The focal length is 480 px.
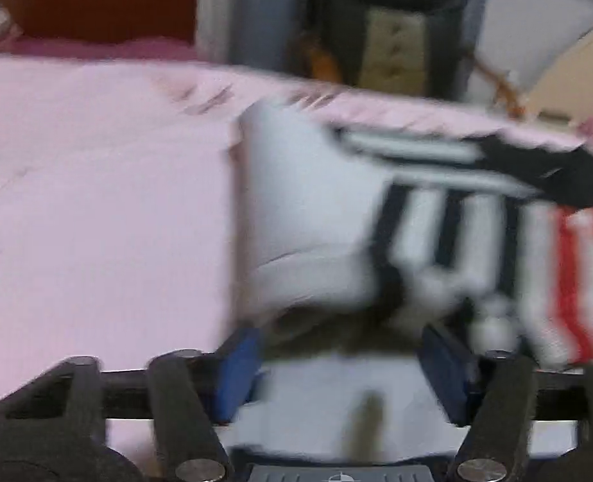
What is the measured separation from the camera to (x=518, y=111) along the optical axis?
1.104 m

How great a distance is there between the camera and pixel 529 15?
4.646 feet

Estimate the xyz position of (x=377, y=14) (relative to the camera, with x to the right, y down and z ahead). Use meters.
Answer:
(0.214, -0.621, 1.202)

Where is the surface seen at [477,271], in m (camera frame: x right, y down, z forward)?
(0.095, 0.016, 0.240)

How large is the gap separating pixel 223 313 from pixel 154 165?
5.29 inches

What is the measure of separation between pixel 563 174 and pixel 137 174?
1.087 ft

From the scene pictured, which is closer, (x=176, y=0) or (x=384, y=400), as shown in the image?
(x=384, y=400)

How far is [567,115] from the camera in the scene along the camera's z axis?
1547mm

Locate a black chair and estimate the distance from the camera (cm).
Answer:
[386, 17], 121.1 cm

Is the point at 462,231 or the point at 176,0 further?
the point at 176,0

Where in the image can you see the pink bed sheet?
(20, 191)

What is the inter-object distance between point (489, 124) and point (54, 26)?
1.572 m

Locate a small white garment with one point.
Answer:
(315, 215)

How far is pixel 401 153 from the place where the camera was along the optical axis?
346 mm

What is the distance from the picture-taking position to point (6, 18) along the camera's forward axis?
1.196 meters

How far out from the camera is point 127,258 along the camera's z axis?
0.231 metres

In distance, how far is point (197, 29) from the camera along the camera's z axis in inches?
57.28

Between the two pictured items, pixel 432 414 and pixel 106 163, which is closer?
pixel 432 414

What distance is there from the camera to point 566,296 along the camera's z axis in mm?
231

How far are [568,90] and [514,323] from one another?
1660mm
